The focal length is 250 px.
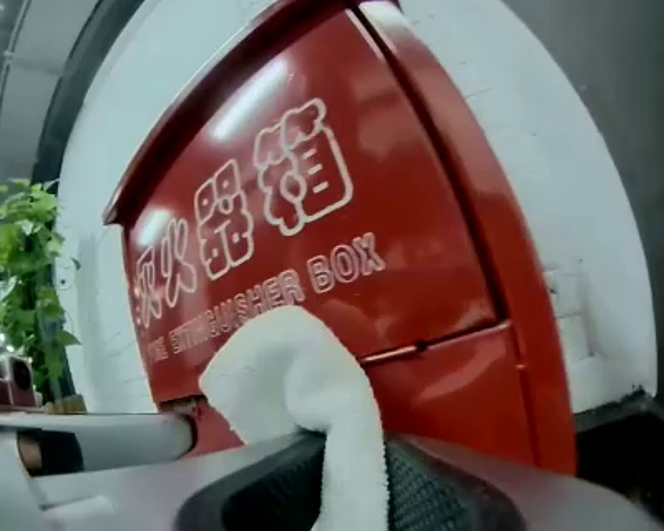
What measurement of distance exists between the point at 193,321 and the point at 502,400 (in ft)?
0.620

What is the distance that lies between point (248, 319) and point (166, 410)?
6.65 inches

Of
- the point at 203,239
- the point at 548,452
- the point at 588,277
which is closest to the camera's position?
the point at 548,452

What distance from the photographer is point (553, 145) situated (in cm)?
23.9

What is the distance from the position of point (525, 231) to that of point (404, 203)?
0.049 metres

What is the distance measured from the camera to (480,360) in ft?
0.272

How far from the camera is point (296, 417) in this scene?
93 mm

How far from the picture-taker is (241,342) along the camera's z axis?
115mm

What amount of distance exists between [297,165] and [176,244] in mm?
118

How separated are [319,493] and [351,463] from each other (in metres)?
0.021

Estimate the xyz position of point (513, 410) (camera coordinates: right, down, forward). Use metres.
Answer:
(0.073, 0.056, 0.074)

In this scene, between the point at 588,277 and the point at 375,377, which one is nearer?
the point at 375,377

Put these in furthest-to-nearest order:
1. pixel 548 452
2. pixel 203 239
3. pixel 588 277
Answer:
pixel 588 277, pixel 203 239, pixel 548 452

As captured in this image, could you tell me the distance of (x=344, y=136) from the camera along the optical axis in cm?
11.6

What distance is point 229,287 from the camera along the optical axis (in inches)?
5.75

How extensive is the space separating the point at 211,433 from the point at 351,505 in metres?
0.146

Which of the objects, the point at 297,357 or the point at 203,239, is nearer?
the point at 297,357

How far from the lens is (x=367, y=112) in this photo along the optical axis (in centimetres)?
11.2

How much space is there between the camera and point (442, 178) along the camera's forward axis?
0.094 meters

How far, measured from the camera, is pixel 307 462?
70 mm

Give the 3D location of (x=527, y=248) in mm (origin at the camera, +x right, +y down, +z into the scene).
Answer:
(72, -9, 78)

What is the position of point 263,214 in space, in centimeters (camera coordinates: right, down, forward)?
(-3.7, -2.8, 13.6)

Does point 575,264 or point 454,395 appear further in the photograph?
point 575,264
